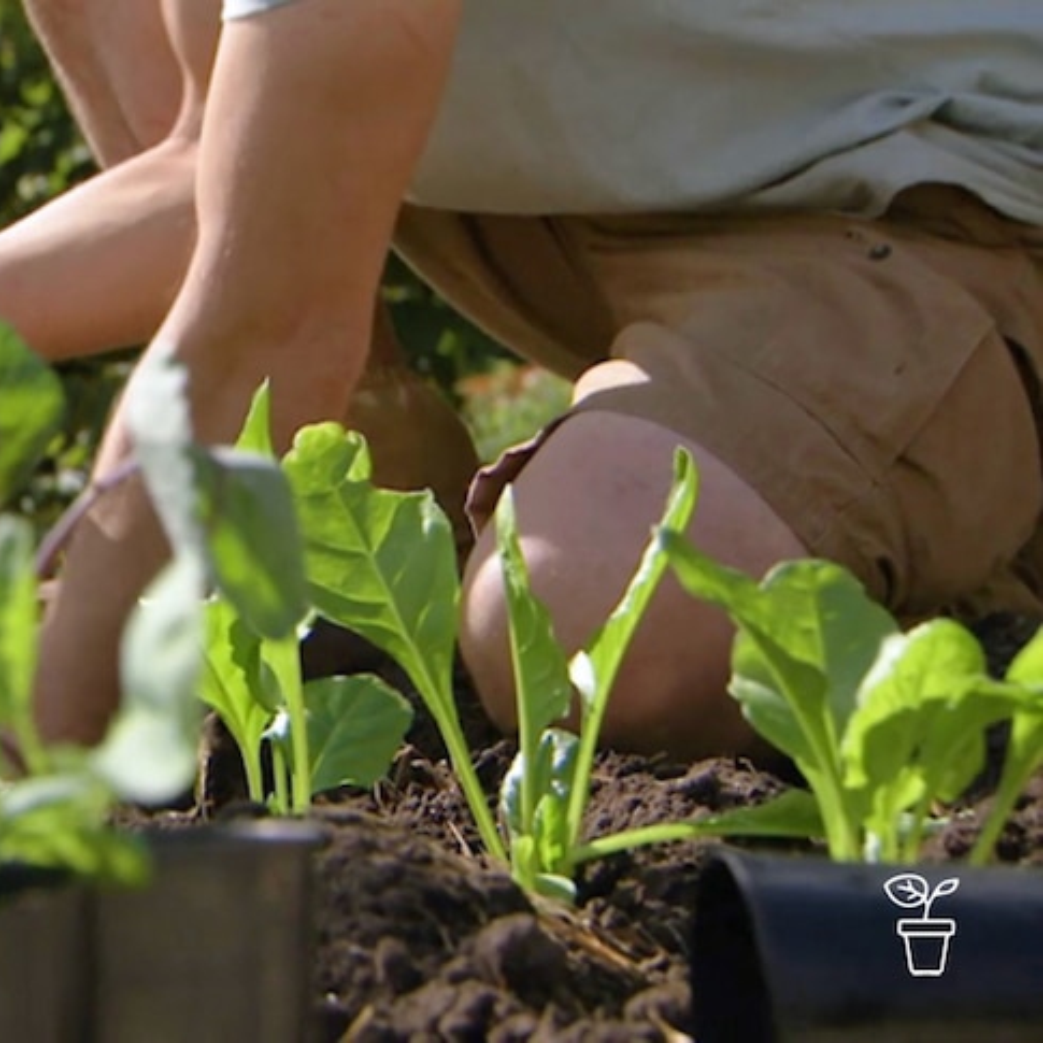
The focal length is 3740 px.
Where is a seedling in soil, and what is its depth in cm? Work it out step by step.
Position in the image: (566, 751)
Edge pixels: (570, 897), (678, 450)
Apparent size = sqrt((678 - 570)^2 + (897 - 450)^2) = 460 px
Physical size ≈ 12.9 cm
Depth = focal length * physical size / apparent size = 3740 * 12.9 / 460 = 104.9 cm
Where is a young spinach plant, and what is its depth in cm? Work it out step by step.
Position in the image: (278, 689)
Edge pixels: (252, 401), (321, 792)
Apparent size = sqrt((321 - 252)^2 + (792 - 401)^2) = 397 px
Physical size ≈ 11.7 cm
Depth = focal length * physical size / apparent size = 3740 * 11.7 / 397 = 110.2 cm
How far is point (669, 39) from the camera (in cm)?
138.4
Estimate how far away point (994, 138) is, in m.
1.384
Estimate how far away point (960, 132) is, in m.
1.386
